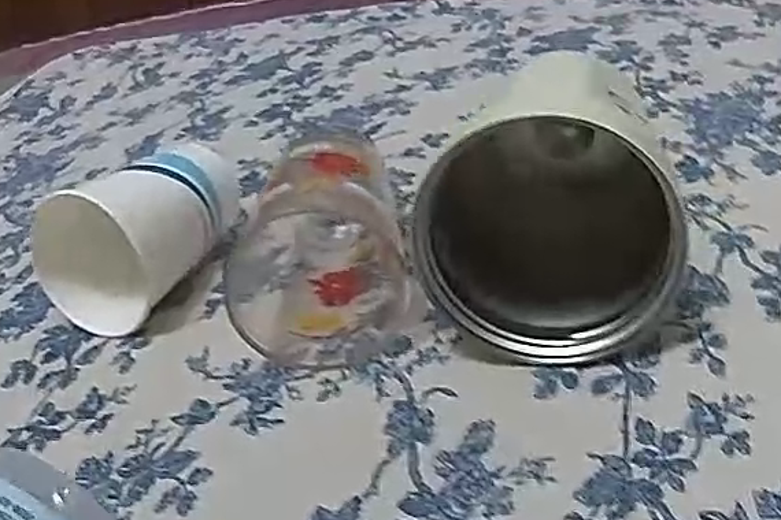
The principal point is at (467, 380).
Please provide the camera-relative position of the white paper cup as an (x, y, z) triple in m, using the convention x right, y down, z forward. Answer: (-0.139, -0.056, 0.328)
How many m is the cream steel-lined tumbler from the camera along each axis? The axes are x right, y down, z forward; give signed x, y, z. Answer: (0.031, -0.058, 0.298)
